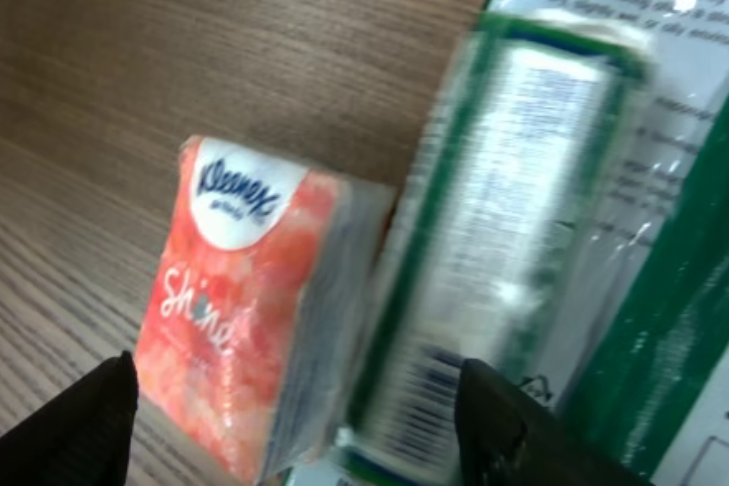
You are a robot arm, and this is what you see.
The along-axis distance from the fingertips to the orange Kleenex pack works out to 3 centimetres.
